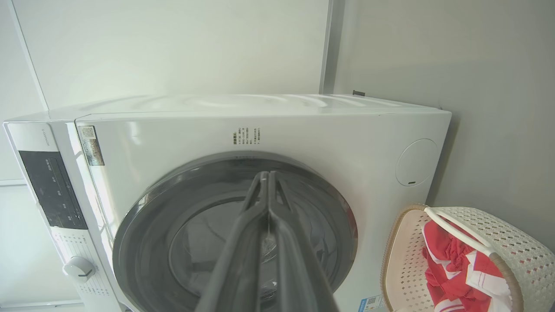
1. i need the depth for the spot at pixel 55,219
It's roughly 42.4 centimeters from the lens.
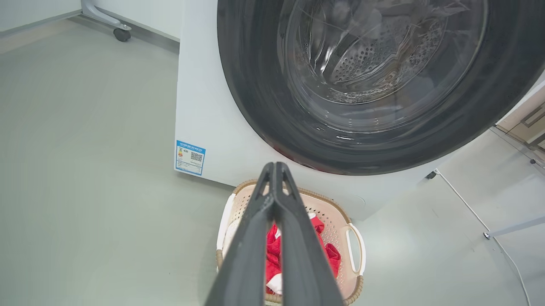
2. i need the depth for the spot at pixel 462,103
It's roughly 35.5 centimeters from the lens.
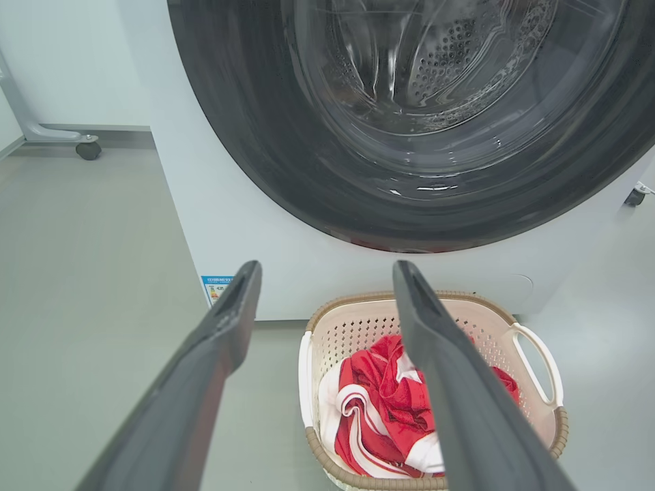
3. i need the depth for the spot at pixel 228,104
It's roughly 32.7 centimeters from the lens.
